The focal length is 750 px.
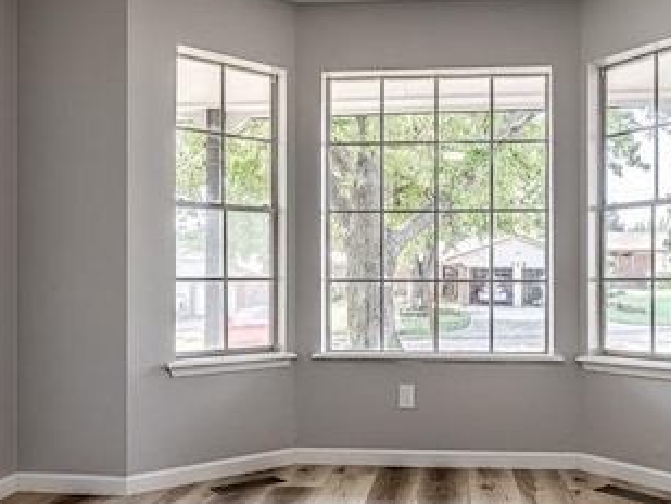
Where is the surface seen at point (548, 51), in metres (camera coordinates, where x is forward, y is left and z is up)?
(3.99, -1.14, 1.06)

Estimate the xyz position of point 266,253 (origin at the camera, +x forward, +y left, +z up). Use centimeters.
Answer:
(412, 37, -1)

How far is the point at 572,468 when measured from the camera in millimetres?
3861

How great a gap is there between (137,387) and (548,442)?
6.97 feet

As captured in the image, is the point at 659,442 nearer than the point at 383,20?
Yes

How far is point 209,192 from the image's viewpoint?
3.95 metres

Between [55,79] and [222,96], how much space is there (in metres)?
0.81

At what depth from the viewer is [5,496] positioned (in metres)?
3.53

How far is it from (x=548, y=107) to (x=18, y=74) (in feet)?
8.74

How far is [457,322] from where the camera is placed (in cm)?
408

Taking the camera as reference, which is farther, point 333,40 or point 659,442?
point 333,40

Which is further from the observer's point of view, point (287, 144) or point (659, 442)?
point (287, 144)

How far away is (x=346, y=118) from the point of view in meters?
4.23

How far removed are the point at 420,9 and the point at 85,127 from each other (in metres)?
1.83

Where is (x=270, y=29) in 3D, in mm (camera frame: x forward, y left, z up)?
(4108, 337, 1180)

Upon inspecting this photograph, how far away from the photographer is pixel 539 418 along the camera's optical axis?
3.91 m

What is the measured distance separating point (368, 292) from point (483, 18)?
1.60 m

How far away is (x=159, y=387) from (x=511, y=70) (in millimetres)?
2455

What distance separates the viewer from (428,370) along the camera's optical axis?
4.01 meters

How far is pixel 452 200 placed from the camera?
4.12 metres

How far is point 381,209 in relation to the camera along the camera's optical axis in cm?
418
